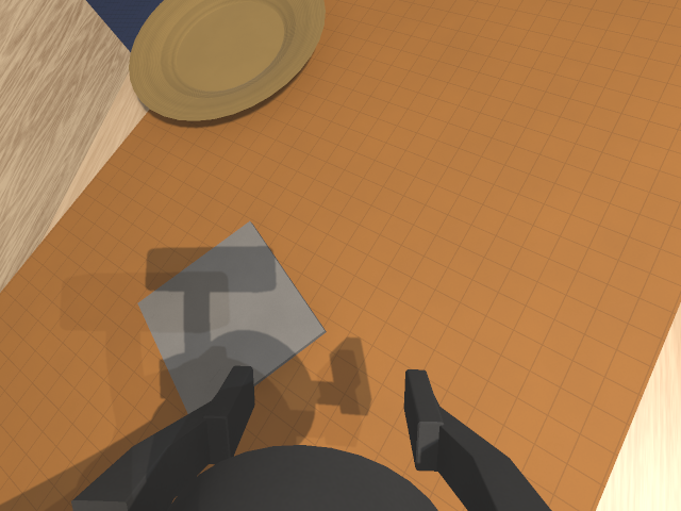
**Not the pixel distance, the real one: how far is the spot at [205, 102] from the plate at [220, 53] in centimeters?**
5.9 cm.

**Not the pixel distance, the real one: how far is the spot at [562, 463] from the spot at [103, 257] in centimeters?**
31.5 cm.

**Not the pixel distance, the real one: how far is the tile at [228, 317] from the spot at [256, 4] in centimeters?**
27.9 cm.

**Not the pixel distance, the real one: how far is the spot at [617, 192] from the spot at [565, 40] in centimeters?**
12.0 cm.

**Estimate depth: the plate at [220, 53]. (in centimeters)**
32.5 cm.

**What's the camera-distance offset of the spot at [103, 257] beyond the spot at [617, 192] in centimeters?**
6.1 cm.

**Checking: how far is the tile at [228, 317] from my camera right now in centimeters?**
23.9 cm.

